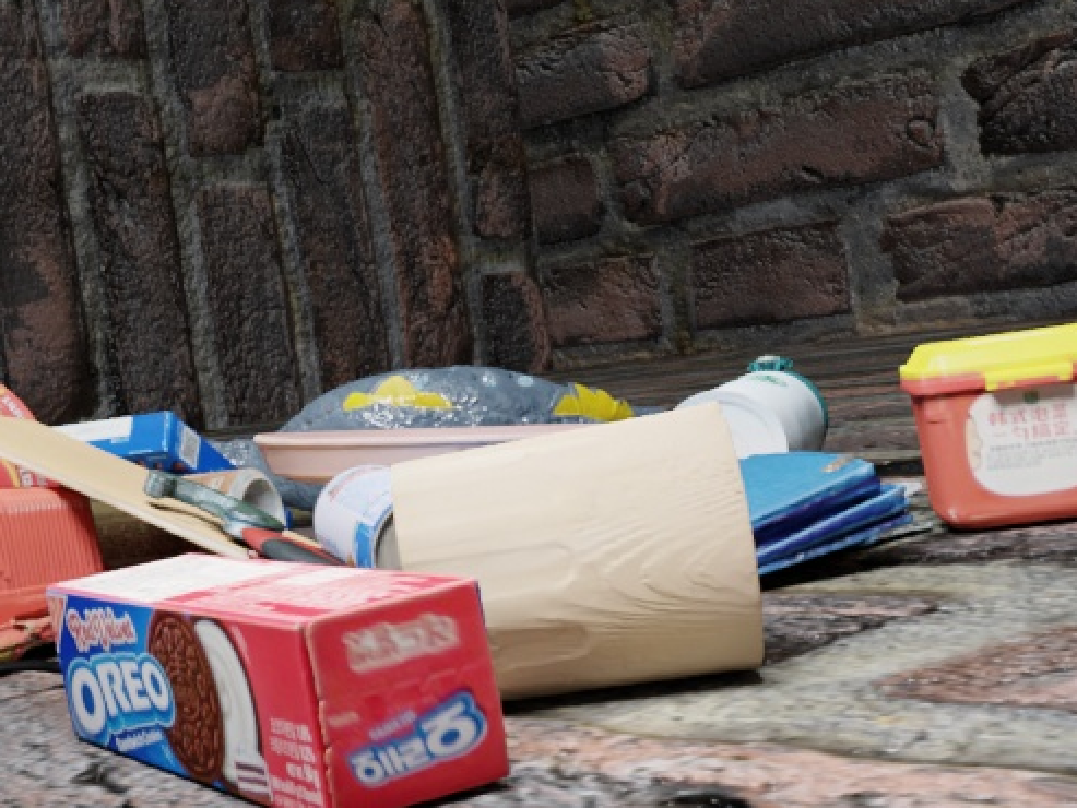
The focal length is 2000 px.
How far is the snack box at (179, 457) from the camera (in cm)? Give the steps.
Edges: (57, 425), (288, 522)
Real size ≈ 14.5 cm
Apparent size = √((288 - 57)² + (522 - 425)²) = 251 px
Depth = focal length × real size / apparent size = 2000 × 14.5 / 251 = 115.5 cm
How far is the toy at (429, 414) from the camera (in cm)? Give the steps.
Edges: (282, 498), (624, 399)
Real size ≈ 23.3 cm
Apparent size = √((624 - 282)² + (498 - 399)²) = 356 px
Depth = focal length × real size / apparent size = 2000 × 23.3 / 356 = 130.9 cm
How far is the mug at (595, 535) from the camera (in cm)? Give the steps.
Edges: (379, 561), (750, 512)
Real size ≈ 12.0 cm
Apparent size = √((750 - 379)² + (561 - 512)²) = 374 px
Depth = focal length × real size / apparent size = 2000 × 12.0 / 374 = 64.2 cm
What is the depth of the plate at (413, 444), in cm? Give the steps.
Edges: (257, 435), (582, 426)
Real size ≈ 17.8 cm
Apparent size = √((582 - 257)² + (435 - 426)²) = 325 px
Depth = focal length × real size / apparent size = 2000 × 17.8 / 325 = 109.5 cm
